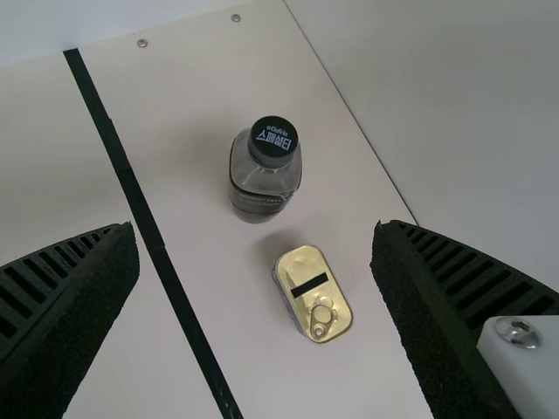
Prompt: Depth estimate for the spot at pixel x=260, y=374, please. Use a full sentence.
Response: In this image, the depth of the spot at pixel x=260, y=374 is roughly 37.1 centimetres.

Prompt: In this picture, how far from the camera is the spot at pixel x=302, y=392? Use a full sentence.
Response: Measured from the camera, the spot at pixel x=302, y=392 is 37.3 centimetres away.

Prompt: I want to know how far the spot at pixel x=288, y=155 is from the camera. Use a full sentence.
Response: The camera is separated from the spot at pixel x=288, y=155 by 27.3 centimetres.

Prompt: camera to the spot at pixel x=20, y=343 distance pls
Use a full sentence.
Response: Measured from the camera, the spot at pixel x=20, y=343 is 6.4 centimetres away.

Prompt: Checking: how far is the spot at pixel x=479, y=266 from my camera right now? Use a full sentence.
Response: The spot at pixel x=479, y=266 lies at roughly 8.2 centimetres from the camera.

Prompt: Looking at this photo, what's the depth of the spot at pixel x=306, y=323? Use a full sentence.
Response: The distance from the camera to the spot at pixel x=306, y=323 is 35.3 centimetres.

Prompt: does the spot at pixel x=221, y=379 exceed 70 centimetres in distance from the camera
Answer yes or no.
Response: No.

